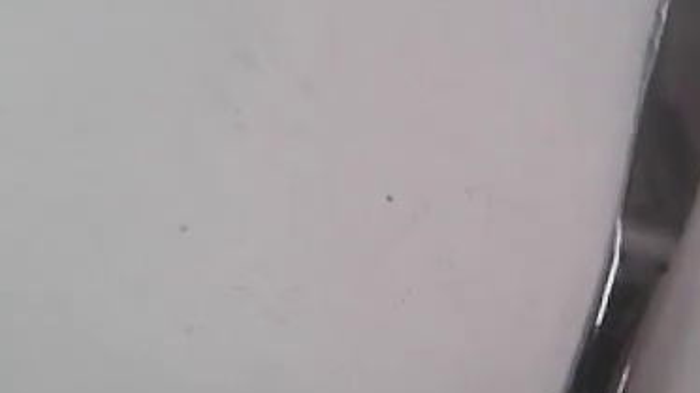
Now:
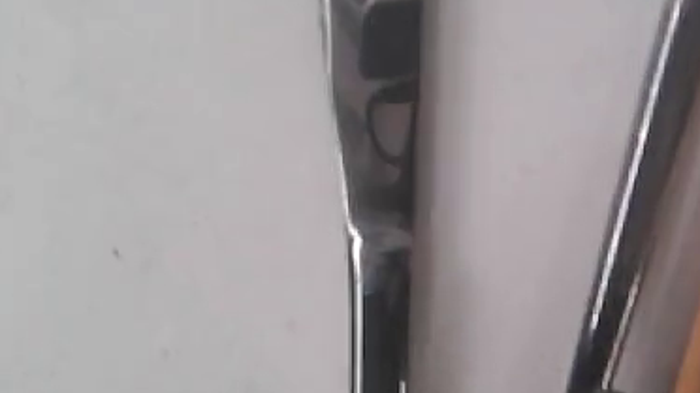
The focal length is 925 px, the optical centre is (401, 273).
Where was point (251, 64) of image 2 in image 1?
[551, 75]
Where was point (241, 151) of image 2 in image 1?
[519, 149]
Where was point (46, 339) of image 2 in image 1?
[284, 273]
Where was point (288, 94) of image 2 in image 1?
[577, 110]
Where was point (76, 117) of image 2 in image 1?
[376, 80]
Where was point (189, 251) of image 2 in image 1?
[443, 226]
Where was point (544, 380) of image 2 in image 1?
out of view
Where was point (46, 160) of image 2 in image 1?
[336, 112]
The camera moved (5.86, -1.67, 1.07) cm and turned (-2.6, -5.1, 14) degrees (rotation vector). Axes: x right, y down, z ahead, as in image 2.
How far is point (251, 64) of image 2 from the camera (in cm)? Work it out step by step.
In image 1: (551, 75)
Lens distortion: small
With the camera's turn undone = (551, 75) rotated by (2.6, 5.1, -14) degrees = (579, -14)
Parallax in x = 579 − 251 = 328 px
Pixels from centre = 579 − 401 = 178 px
Depth = (focal length × move right − pixels from centre × move ahead) ÷ parallax = (925 × 5.86 − 178 × 1.07) ÷ 328 = (5420.5 − 190.46) ÷ 328 = 5230.04 ÷ 328 = 15.9 cm
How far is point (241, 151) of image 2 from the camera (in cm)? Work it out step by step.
In image 1: (519, 149)
Lens distortion: small
With the camera's turn undone = (519, 149) rotated by (2.6, 5.1, -14) degrees = (565, 69)
Parallax in x = 565 − 241 = 324 px
Pixels from centre = 565 − 401 = 164 px
Depth = (focal length × move right − pixels from centre × move ahead) ÷ parallax = (925 × 5.86 − 164 × 1.07) ÷ 324 = (5420.5 − 175.48) ÷ 324 = 5245.02 ÷ 324 = 16.2 cm
